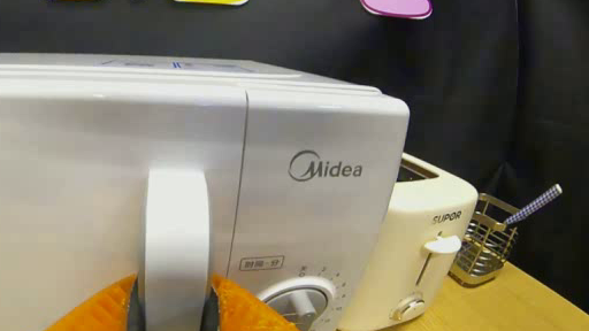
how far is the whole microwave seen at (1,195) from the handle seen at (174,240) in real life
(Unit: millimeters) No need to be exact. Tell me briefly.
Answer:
Estimated: 63 millimetres.
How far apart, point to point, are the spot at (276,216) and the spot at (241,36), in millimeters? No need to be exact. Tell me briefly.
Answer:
Around 490 millimetres.
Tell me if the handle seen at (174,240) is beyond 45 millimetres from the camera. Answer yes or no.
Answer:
Yes
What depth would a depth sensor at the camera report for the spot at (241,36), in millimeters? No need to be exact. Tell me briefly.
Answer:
Maybe 548 millimetres.
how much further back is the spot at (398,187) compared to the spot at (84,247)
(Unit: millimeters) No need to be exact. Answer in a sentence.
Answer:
That's about 158 millimetres.
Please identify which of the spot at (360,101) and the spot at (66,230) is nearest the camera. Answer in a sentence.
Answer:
I'd say the spot at (66,230).
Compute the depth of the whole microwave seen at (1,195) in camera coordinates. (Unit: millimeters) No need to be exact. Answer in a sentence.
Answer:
Its depth is about 95 millimetres.
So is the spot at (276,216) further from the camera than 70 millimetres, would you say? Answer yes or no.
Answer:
Yes
